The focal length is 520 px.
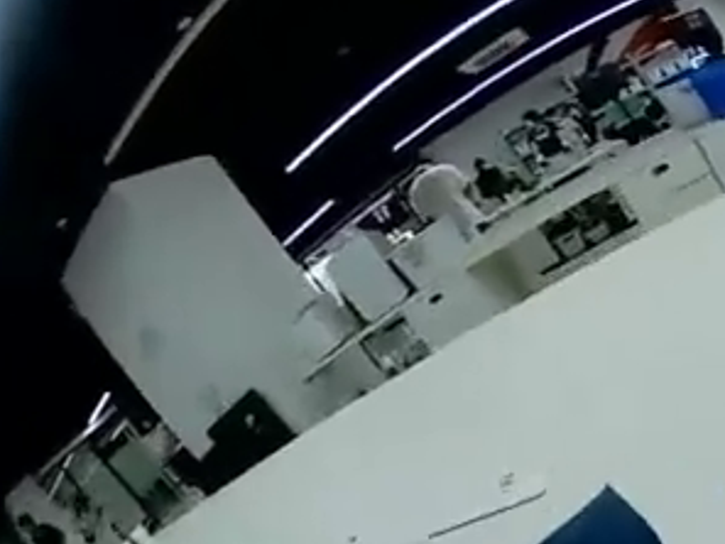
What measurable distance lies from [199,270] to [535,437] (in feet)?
10.005

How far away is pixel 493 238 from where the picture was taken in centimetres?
261.5

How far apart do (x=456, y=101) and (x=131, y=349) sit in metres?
4.704

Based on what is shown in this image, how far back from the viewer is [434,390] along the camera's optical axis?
835 millimetres

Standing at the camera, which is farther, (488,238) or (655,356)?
(488,238)

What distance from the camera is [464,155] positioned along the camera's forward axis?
6.509m

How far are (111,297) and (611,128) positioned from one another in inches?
201.04

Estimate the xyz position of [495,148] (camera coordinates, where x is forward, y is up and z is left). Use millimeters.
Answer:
(6335, 1637, -1599)

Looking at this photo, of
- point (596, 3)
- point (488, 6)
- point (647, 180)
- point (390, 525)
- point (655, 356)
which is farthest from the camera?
point (596, 3)

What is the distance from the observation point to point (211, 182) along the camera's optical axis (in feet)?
12.346

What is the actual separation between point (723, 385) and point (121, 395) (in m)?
4.032

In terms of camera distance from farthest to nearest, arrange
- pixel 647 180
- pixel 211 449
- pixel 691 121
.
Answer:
pixel 211 449, pixel 691 121, pixel 647 180

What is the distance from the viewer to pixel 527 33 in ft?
18.556

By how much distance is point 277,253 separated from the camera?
3775mm

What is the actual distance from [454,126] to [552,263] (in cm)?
276.6

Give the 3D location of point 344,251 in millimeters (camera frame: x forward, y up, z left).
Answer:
(2656, 109, 95)

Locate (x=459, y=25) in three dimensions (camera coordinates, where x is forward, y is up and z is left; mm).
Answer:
(4663, 2498, -800)

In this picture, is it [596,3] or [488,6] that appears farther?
[596,3]

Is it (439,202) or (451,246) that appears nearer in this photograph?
(451,246)

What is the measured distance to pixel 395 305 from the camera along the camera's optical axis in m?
2.589

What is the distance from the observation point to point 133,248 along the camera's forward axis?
3.199 m

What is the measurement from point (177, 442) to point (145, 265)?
1.268 meters

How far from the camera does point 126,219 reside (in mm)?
3170
